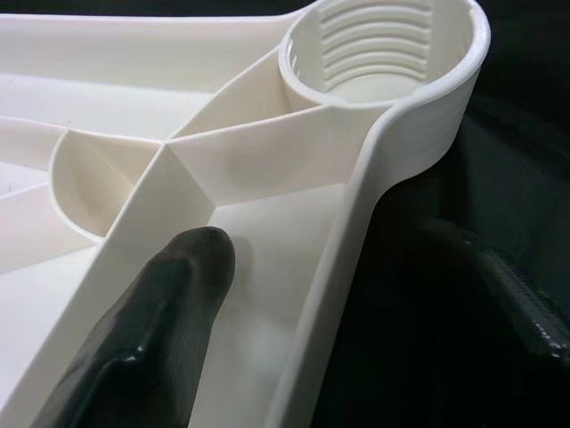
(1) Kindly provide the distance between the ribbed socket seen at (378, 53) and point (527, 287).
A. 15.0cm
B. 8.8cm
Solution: B. 8.8cm
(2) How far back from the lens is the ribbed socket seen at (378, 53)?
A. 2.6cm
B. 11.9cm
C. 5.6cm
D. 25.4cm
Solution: B. 11.9cm
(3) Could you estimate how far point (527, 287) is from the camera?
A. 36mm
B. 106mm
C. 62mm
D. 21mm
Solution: C. 62mm
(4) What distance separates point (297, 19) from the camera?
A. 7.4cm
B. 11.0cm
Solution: B. 11.0cm
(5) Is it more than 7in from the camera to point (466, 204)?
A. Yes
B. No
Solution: B. No
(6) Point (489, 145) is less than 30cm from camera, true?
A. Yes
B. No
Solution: A. Yes
